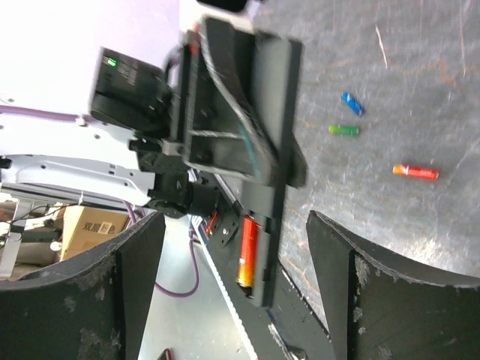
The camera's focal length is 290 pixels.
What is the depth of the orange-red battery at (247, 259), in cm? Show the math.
True size ≈ 4.3 cm
Endpoints: (244, 287), (252, 218)
Size in pixels = sqrt((252 - 244)^2 + (287 - 218)^2) = 69 px
Distance from the camera = focal length * true size / size in pixels = 290 * 4.3 / 69 = 18.1 cm
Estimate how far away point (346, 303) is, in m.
0.10
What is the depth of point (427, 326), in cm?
5.8
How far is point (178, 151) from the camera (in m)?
0.21
